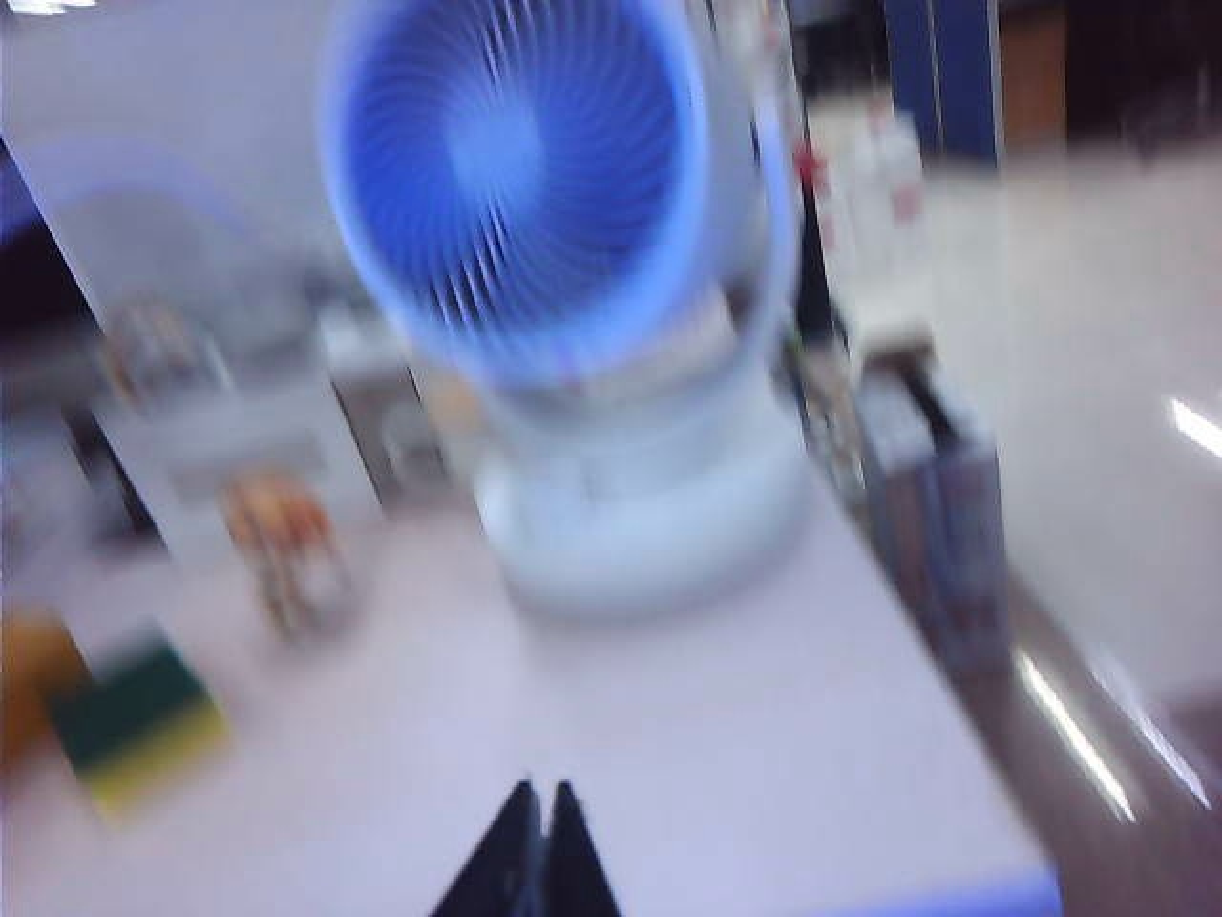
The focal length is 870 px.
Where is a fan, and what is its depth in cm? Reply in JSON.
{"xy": [562, 182], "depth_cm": 40.0}
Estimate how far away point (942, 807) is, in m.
0.333
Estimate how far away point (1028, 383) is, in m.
2.225
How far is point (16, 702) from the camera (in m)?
0.494
